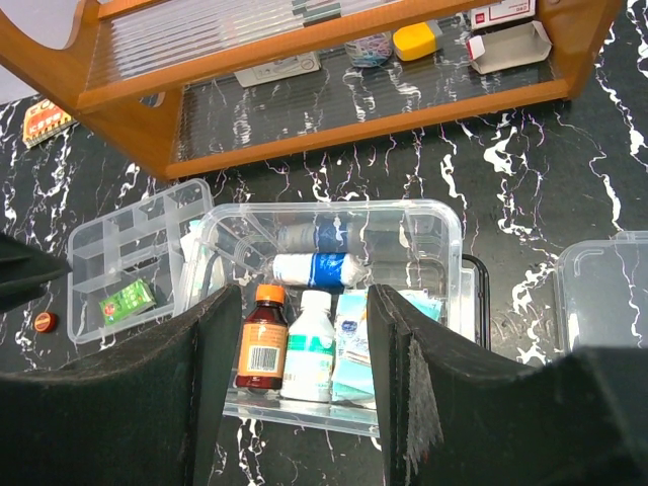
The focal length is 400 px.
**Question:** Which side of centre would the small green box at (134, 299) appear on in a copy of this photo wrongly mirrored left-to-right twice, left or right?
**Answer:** left

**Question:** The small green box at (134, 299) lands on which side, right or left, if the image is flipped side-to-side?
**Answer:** right

